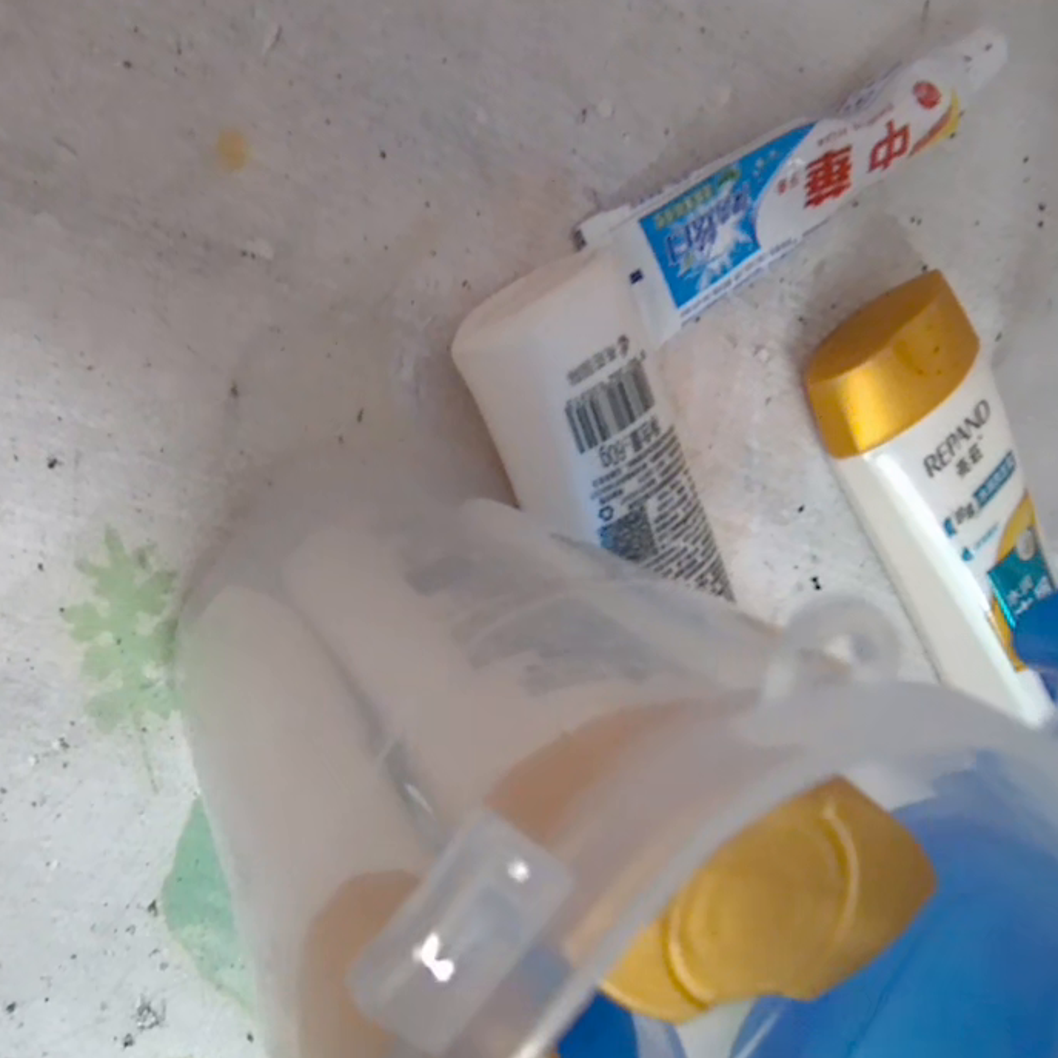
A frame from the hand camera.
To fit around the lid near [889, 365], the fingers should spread 2.7 cm.
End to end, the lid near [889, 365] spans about 3.8 cm.
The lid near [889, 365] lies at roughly 22.2 cm from the camera.
